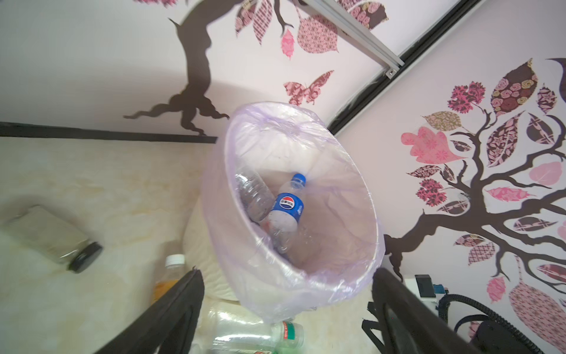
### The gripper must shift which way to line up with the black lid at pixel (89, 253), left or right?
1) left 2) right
1)

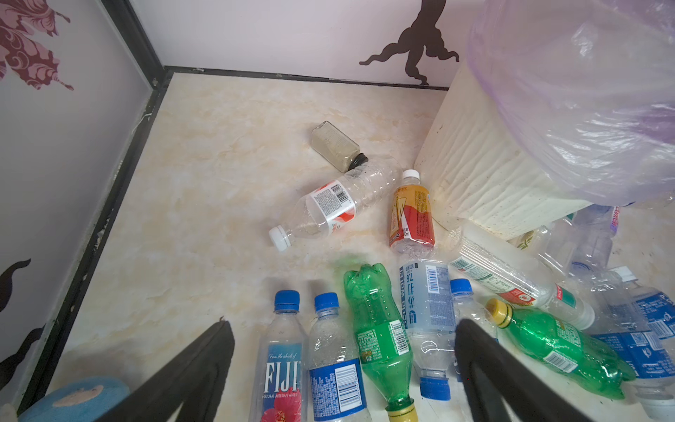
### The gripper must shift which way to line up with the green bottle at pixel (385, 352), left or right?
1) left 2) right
2)

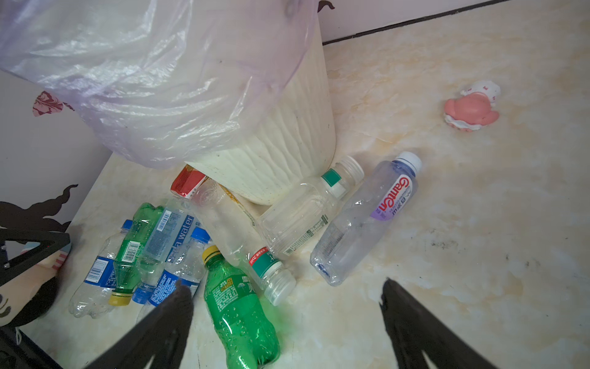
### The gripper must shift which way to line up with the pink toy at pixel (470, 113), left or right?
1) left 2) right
2)

